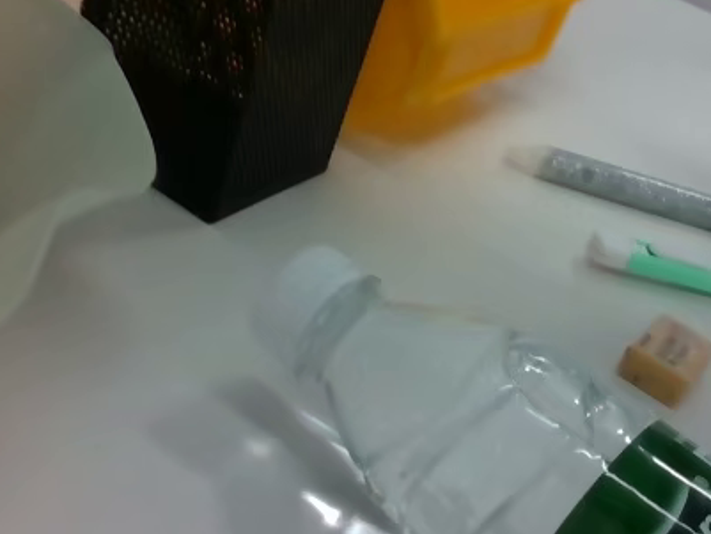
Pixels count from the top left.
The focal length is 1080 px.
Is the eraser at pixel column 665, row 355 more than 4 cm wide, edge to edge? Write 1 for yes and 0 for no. 0
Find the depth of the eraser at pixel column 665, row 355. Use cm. Looks like 36 cm.
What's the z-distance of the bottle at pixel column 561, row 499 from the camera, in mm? Close to 230 mm.
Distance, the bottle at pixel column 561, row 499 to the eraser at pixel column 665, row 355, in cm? Roughly 14 cm in a straight line.
